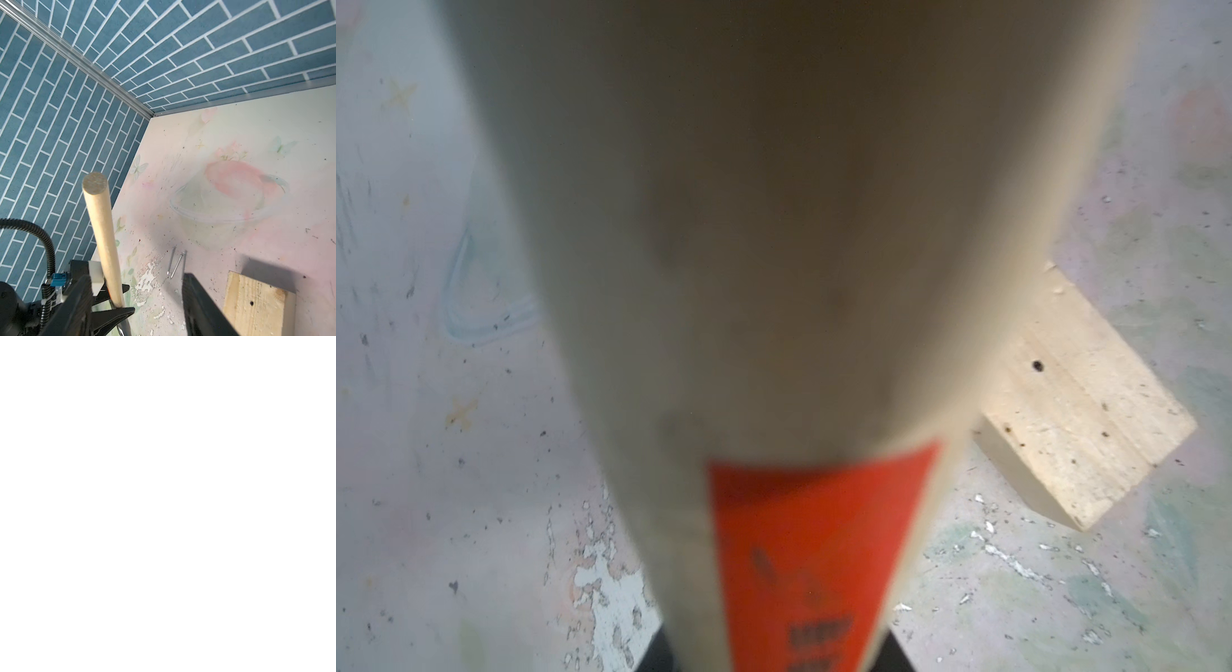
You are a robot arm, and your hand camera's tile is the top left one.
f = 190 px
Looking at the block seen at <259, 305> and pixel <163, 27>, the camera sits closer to the block seen at <259, 305>.
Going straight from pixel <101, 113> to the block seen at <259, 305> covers 73.1 centimetres.
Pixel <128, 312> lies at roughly 28.4 centimetres from the camera.
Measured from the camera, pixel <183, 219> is 49.7 centimetres away.
